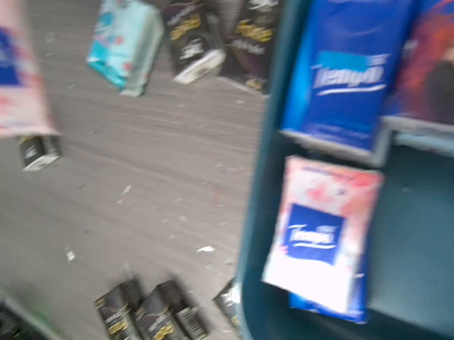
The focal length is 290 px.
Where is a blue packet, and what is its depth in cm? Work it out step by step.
Location: (357, 25)
Edge pixels: (296, 59), (394, 78)
Size in the image = sqrt((394 - 296)^2 + (78 - 59)^2) = 100 px
Physical size: about 5.3 cm
Depth = focal length * physical size / size in the image = 290 * 5.3 / 100 = 15.4 cm
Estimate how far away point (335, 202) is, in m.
0.157
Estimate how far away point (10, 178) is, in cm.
42.3
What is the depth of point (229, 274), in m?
0.266
